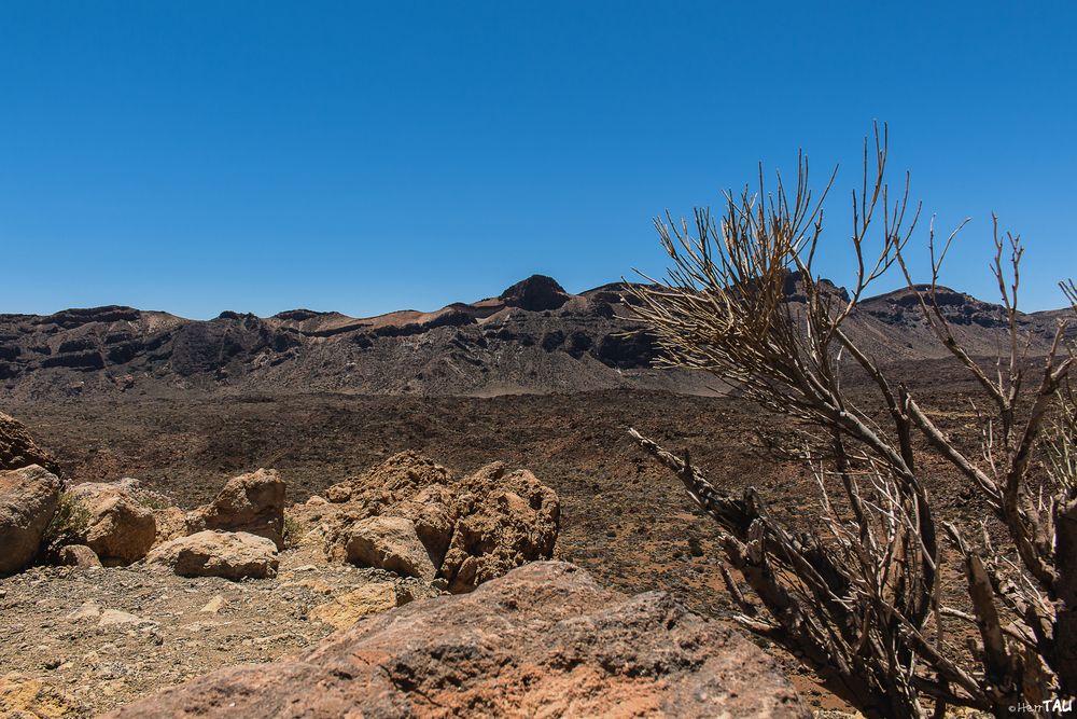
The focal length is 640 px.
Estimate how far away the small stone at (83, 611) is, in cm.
527.0
